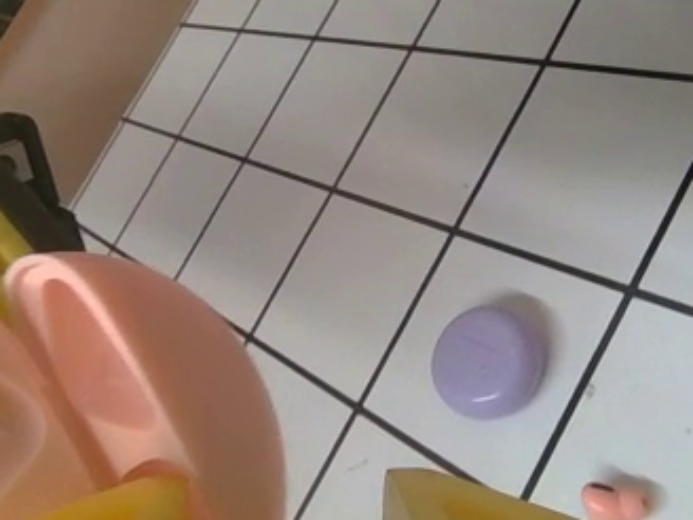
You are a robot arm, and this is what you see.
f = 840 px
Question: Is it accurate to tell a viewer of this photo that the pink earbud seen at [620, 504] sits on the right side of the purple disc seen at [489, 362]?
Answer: yes

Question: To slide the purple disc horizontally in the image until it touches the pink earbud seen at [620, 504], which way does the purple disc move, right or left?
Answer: right

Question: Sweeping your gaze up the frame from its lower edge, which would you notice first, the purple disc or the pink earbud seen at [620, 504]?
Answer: the pink earbud

